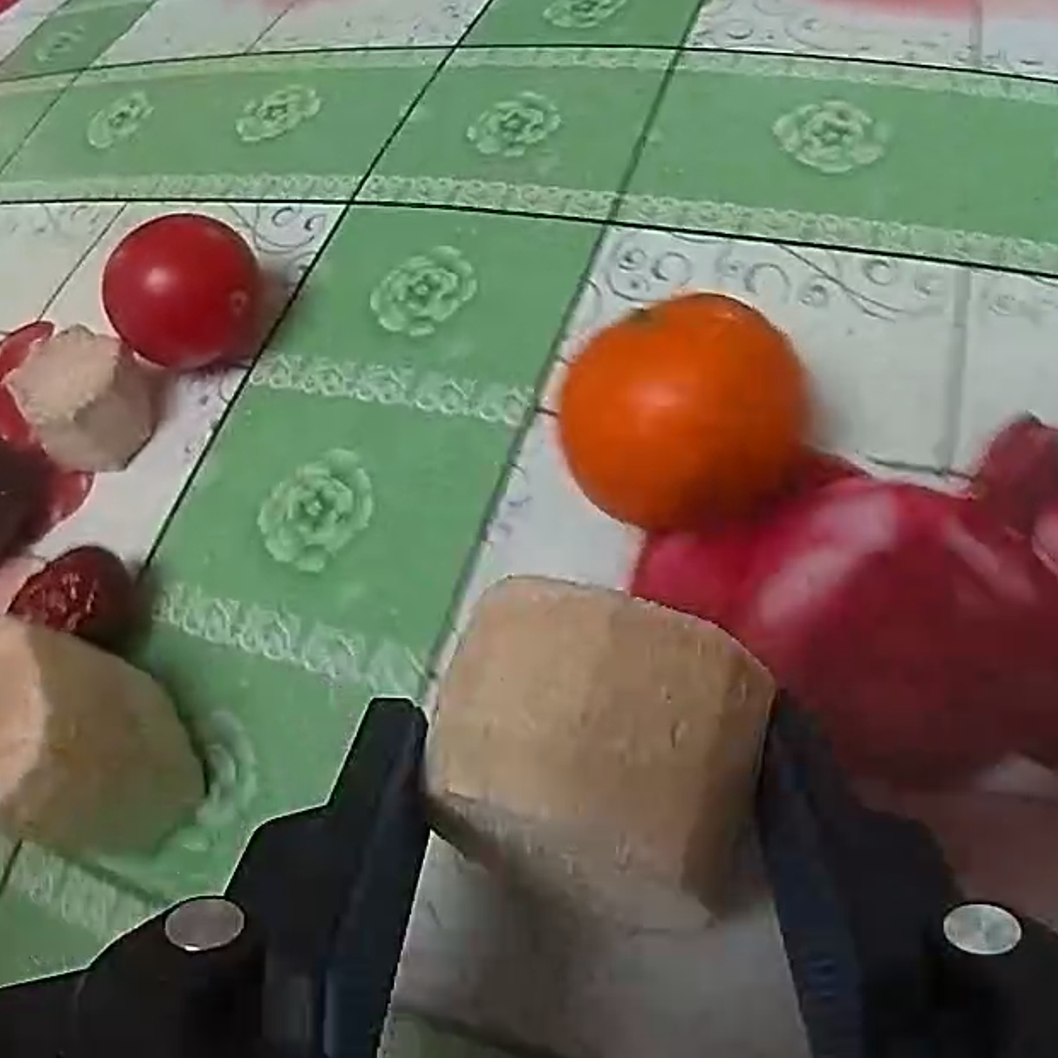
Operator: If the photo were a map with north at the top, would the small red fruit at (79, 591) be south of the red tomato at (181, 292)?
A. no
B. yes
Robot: B
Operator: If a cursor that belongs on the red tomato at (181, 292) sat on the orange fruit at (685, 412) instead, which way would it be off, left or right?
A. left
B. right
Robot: B
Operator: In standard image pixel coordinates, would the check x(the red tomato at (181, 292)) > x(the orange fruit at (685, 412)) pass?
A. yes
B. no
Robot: B
